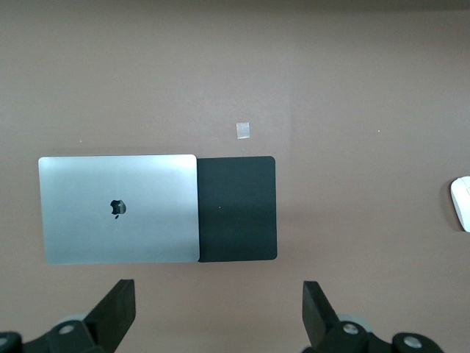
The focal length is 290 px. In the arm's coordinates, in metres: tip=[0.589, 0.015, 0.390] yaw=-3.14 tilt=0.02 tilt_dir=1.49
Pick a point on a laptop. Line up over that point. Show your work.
Laptop: pixel (113, 209)
Going straight down, the gripper lands at: (232, 190)
Error right in the image ≈ -0.230 m
Error up in the image ≈ -0.031 m
Image right, in the arm's axes = (cos(yaw), sin(yaw)) = (cos(-3.14), sin(-3.14)) = (-1.000, -0.002)
Image up, in the arm's axes = (-sin(yaw), cos(yaw)) = (0.002, -1.000)
Move = error right × image right + error up × image up = -0.230 × (-1.000, -0.002) + (-0.031) × (0.002, -1.000) = (0.230, 0.031) m
Target = tip + move = (0.589, 0.015) + (0.230, 0.031) = (0.819, 0.046) m
Distance to move = √(0.230² + 0.031²) = 0.232 m
Lined up before the move (within 0.02 m)? 0.232 ≥ 0.02, so no
